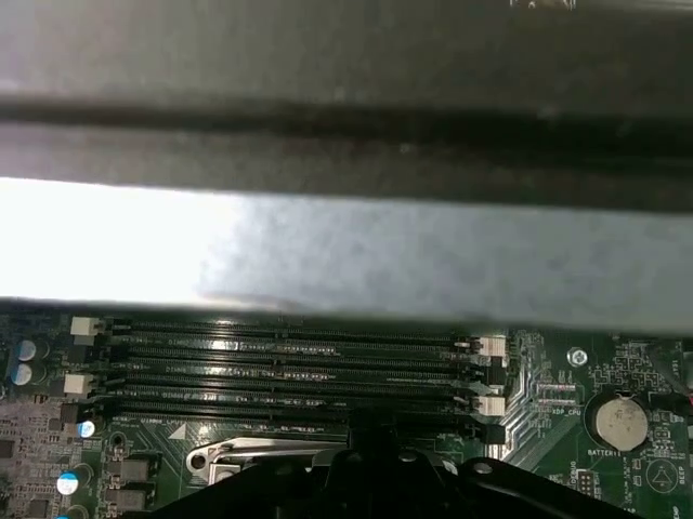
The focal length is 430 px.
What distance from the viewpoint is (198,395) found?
165 mm

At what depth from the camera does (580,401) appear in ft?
0.551

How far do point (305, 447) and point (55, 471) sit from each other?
0.096 meters

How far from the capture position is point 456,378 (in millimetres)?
165

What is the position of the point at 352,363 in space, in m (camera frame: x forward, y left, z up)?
(0.167, -0.003, -0.039)

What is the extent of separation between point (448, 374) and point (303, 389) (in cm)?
5.6

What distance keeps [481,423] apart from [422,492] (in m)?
0.067

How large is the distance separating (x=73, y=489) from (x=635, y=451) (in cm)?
21.1

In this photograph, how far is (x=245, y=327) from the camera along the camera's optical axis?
6.63 inches

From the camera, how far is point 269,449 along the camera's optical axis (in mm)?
163

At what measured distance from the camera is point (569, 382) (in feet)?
0.554

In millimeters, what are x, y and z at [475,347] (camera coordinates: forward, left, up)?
(158, -49, -31)

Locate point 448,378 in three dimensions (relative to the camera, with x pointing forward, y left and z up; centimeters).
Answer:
(16.5, -4.0, -4.4)

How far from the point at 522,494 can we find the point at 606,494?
0.323 feet

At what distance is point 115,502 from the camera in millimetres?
160

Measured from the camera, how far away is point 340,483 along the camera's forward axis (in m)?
0.100

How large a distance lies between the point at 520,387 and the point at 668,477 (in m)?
0.066

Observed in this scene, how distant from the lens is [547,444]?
0.166 m
